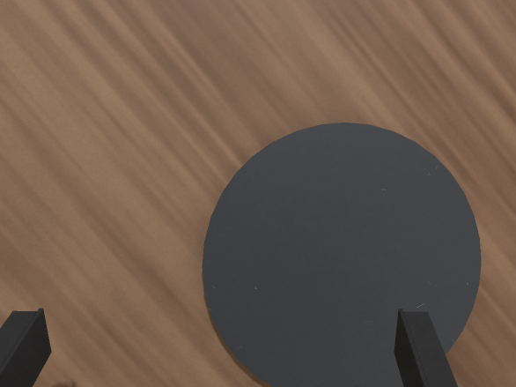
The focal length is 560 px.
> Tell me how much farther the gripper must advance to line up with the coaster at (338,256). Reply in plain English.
Roughly 4.1 cm ahead of the tips.
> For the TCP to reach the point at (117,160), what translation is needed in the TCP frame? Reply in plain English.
3.7 cm to the left, 2.7 cm up and 5.0 cm forward, gripper frame.
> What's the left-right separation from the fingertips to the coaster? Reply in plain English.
Roughly 3.4 cm to the right for the coaster.
